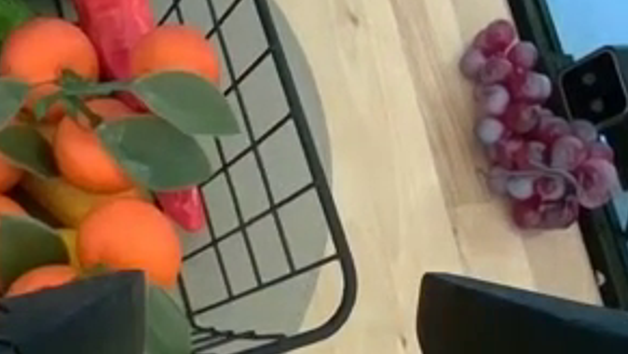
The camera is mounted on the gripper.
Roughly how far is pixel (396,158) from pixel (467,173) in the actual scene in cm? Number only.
5.0
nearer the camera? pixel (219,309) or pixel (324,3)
pixel (219,309)
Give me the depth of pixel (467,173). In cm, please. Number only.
45.1
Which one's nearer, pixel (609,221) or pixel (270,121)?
pixel (270,121)
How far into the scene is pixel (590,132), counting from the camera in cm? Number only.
43.0
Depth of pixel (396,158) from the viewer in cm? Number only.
43.4
